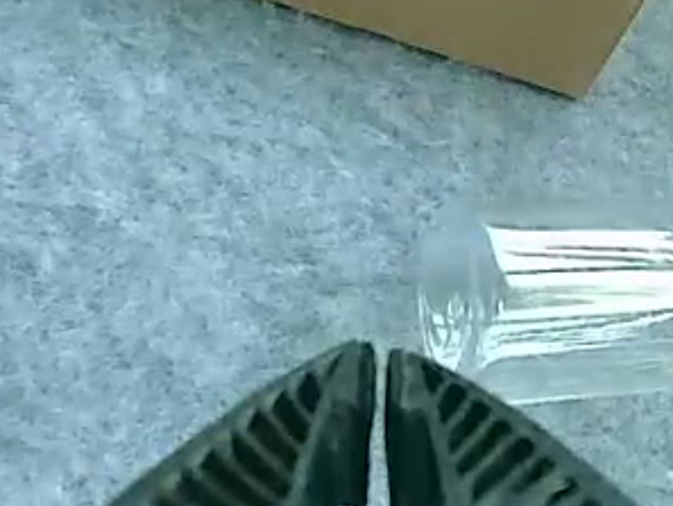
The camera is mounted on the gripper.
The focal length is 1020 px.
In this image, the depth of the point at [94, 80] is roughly 24.1cm.
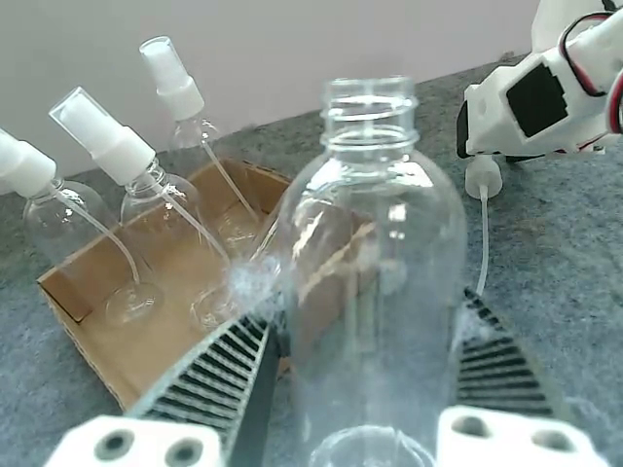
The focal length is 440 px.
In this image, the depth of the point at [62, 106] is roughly 18.0cm.
